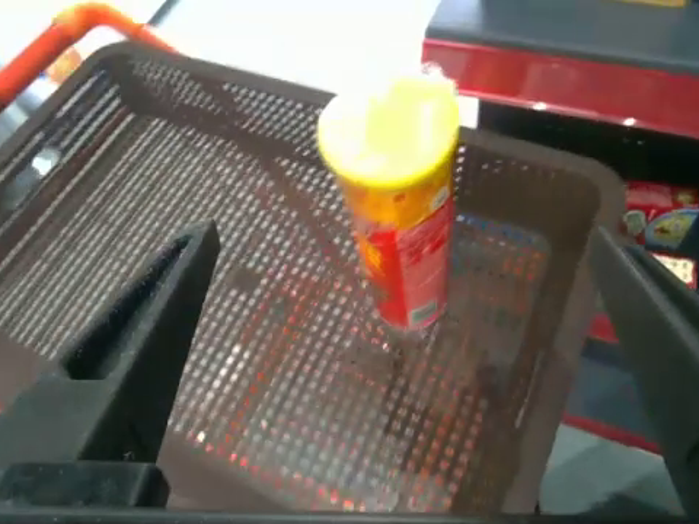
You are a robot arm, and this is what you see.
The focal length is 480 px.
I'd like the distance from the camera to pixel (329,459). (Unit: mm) 361 millimetres.
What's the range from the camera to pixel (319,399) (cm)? 38.5 centimetres.
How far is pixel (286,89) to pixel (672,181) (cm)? 57.2 centimetres.
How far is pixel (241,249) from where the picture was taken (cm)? 46.1 centimetres.
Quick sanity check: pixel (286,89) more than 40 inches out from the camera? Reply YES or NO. NO.
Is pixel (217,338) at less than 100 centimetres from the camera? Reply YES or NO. YES.
